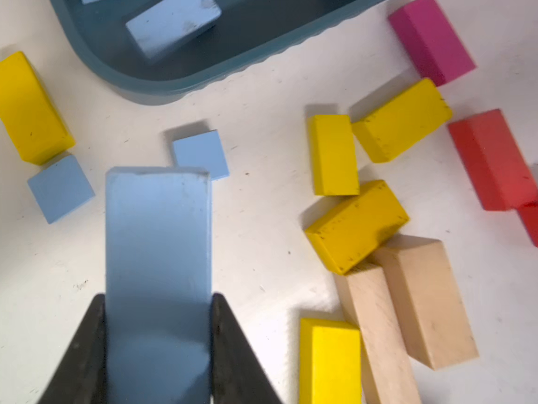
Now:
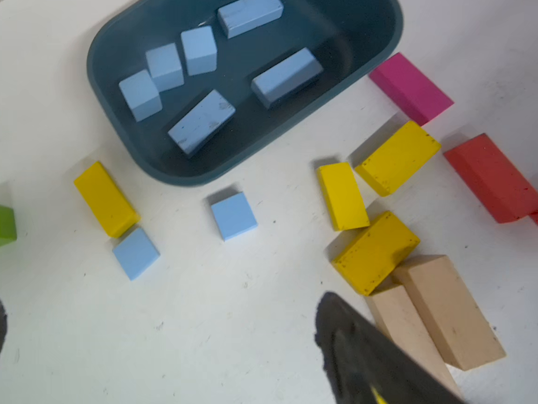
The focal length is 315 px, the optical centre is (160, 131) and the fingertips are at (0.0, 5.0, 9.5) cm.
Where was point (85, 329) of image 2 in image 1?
out of view
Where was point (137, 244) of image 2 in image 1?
[65, 177]
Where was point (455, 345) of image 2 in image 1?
[430, 342]
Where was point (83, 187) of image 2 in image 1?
out of view
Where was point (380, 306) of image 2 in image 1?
[353, 288]
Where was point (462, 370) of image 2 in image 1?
[430, 368]
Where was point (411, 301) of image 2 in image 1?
[388, 286]
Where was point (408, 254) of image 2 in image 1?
[393, 233]
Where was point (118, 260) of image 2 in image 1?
[34, 195]
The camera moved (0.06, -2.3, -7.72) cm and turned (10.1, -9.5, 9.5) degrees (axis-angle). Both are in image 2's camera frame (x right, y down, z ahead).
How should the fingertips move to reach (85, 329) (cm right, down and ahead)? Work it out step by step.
In image 1: out of view, so can't triangulate
Depth by eye ≈ 26.1 cm
Right of the camera ≈ -6.3 cm
Down from the camera ≈ 15.4 cm
Offset = (right, down, depth) - fingertips = (-6.3, 15.4, 26.1) - (0.0, 5.0, 9.5) = (-6.3, 10.4, 16.6) cm
Is that point where the fingertips would close? no
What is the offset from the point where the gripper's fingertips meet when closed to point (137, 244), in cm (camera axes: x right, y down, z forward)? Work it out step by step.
In image 1: (65, 177)
Lens distortion: small
With the camera's turn undone = (65, 177) rotated by (-10.1, 9.5, -9.5) degrees = (130, 244)
Disparity in x = 130 - 137 = -7 px, too small to triangulate
Depth by eye ≈ 26.4 cm
Right of the camera ≈ -1.9 cm
Down from the camera ≈ 8.8 cm
Offset = (right, down, depth) - fingertips = (-1.9, 8.8, 26.4) - (0.0, 5.0, 9.5) = (-1.9, 3.8, 16.9) cm
Is that point where the fingertips would close? no
